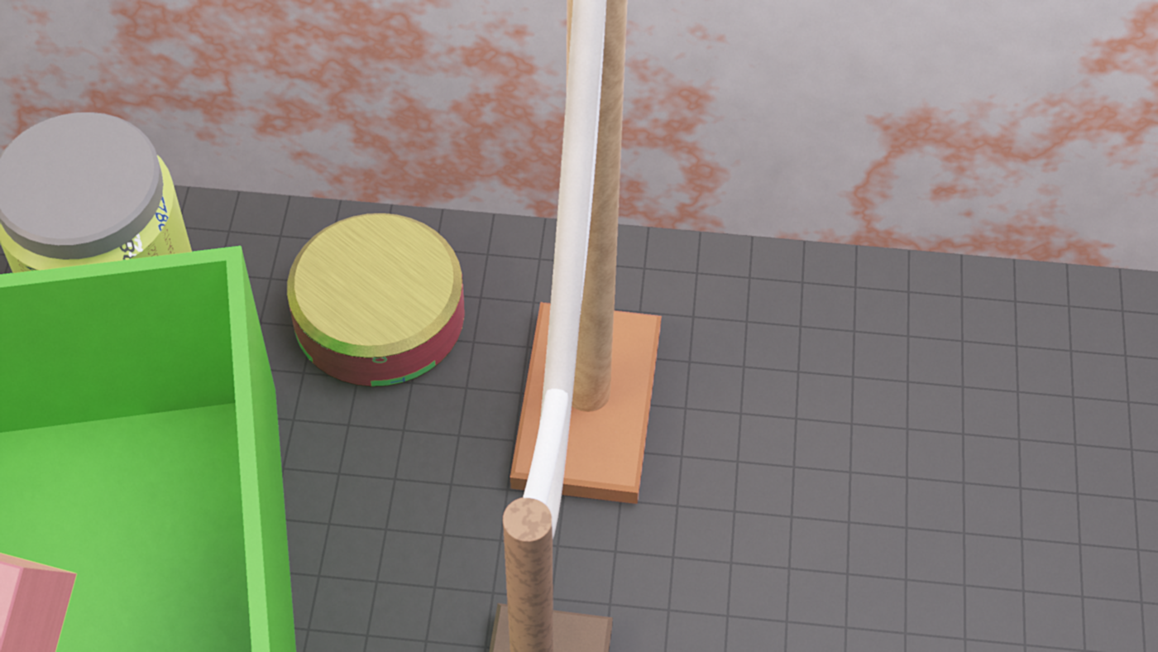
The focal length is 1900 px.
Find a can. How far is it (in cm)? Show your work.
Position in the image: (376, 299)
Endpoints: (292, 316), (462, 282)
Size in the image = √((462 − 292)² + (316 − 282)²) = 173 px
Actual size ≈ 8.3 cm
Depth = focal length × actual size ÷ size in the image = 1900 × 8.3 ÷ 173 = 91.2 cm
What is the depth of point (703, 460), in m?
0.910
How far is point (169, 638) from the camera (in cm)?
85.4
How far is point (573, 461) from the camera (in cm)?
89.2
